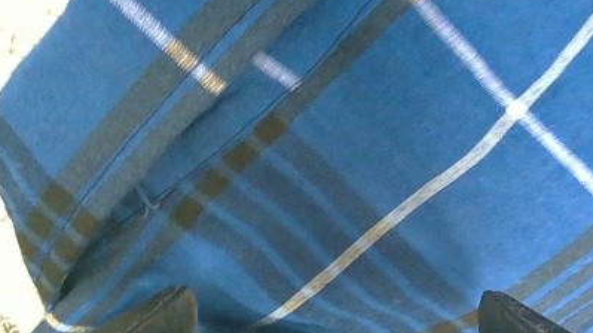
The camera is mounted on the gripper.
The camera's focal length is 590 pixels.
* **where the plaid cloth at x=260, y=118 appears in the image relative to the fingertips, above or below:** Above
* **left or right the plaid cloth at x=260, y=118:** Left
